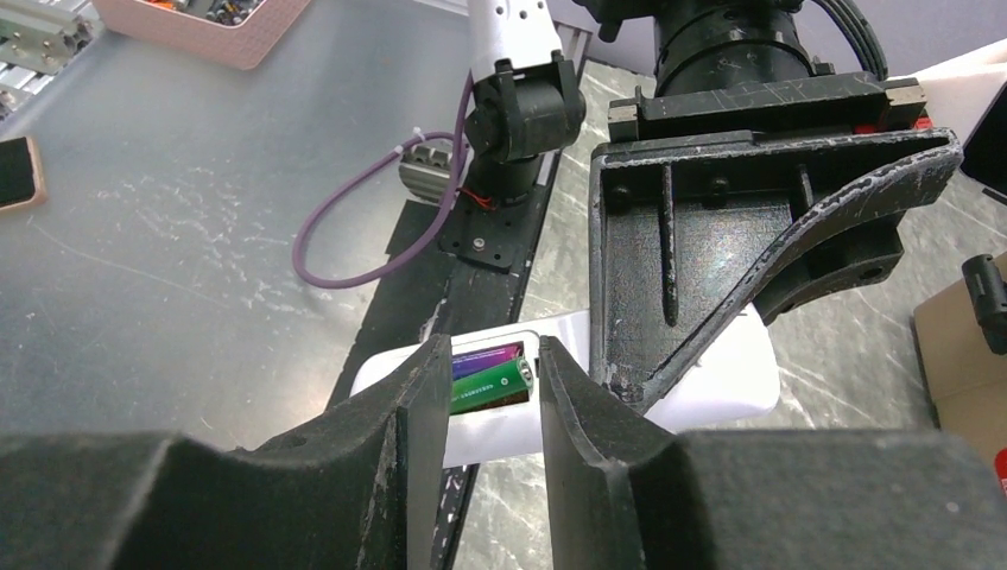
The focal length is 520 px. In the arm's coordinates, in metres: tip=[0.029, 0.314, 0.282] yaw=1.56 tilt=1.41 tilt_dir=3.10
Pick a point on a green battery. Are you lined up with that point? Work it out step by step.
Green battery: at (489, 387)
Going straight down, the gripper lands at: (485, 372)
Gap right in the picture: about 0.002 m
Gap up in the picture: about -0.005 m
Picture right, in the arm's axes = (cos(yaw), sin(yaw)) = (cos(1.56), sin(1.56)) = (0.011, 1.000)
Picture up, in the arm's axes = (-sin(yaw), cos(yaw)) = (-1.000, 0.011)
Move = gap right * picture right + gap up * picture up = 0.002 * (0.011, 1.000) + (-0.005) * (-1.000, 0.011) = (0.005, 0.002) m
New position = tip + move = (0.029, 0.314) + (0.005, 0.002) = (0.034, 0.316) m
Distance to move = sqrt(0.005^2 + 0.002^2) = 0.005 m
Lined up (within 0.02 m)? 0.005 < 0.02, so yes
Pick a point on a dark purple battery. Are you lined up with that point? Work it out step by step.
Dark purple battery: at (485, 354)
Going straight down, the gripper lands at: (485, 372)
Gap right in the picture: about 0.001 m
Gap up in the picture: about 0.007 m
Picture right, in the arm's axes = (cos(yaw), sin(yaw)) = (cos(1.56), sin(1.56)) = (0.011, 1.000)
Picture up, in the arm's axes = (-sin(yaw), cos(yaw)) = (-1.000, 0.011)
Move = gap right * picture right + gap up * picture up = 0.001 * (0.011, 1.000) + 0.007 * (-1.000, 0.011) = (-0.007, 0.001) m
New position = tip + move = (0.029, 0.314) + (-0.007, 0.001) = (0.022, 0.315) m
Distance to move = sqrt((-0.007)^2 + 0.001^2) = 0.007 m
Lined up (within 0.02 m)? 0.007 < 0.02, so yes
